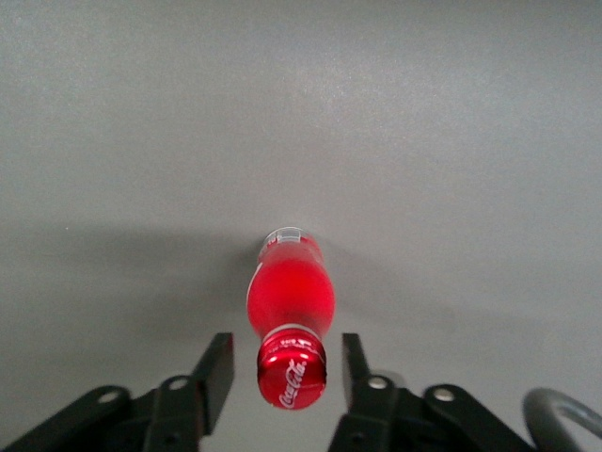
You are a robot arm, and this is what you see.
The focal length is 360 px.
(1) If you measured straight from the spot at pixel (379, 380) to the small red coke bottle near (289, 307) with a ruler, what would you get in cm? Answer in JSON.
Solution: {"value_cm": 6.8}
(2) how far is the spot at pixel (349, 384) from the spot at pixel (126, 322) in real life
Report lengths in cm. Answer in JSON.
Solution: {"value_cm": 25.4}
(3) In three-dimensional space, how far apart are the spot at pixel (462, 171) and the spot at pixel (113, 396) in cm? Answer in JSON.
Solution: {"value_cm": 28.4}
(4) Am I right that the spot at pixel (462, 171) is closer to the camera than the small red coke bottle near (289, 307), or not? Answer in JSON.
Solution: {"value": false}
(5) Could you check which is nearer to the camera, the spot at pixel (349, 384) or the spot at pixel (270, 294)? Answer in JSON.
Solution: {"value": "spot at pixel (349, 384)"}
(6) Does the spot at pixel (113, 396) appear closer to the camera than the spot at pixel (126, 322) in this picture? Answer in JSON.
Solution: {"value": true}
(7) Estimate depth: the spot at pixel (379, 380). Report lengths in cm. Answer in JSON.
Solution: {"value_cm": 10.6}
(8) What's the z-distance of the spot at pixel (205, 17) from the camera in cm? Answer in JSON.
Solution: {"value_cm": 26.5}
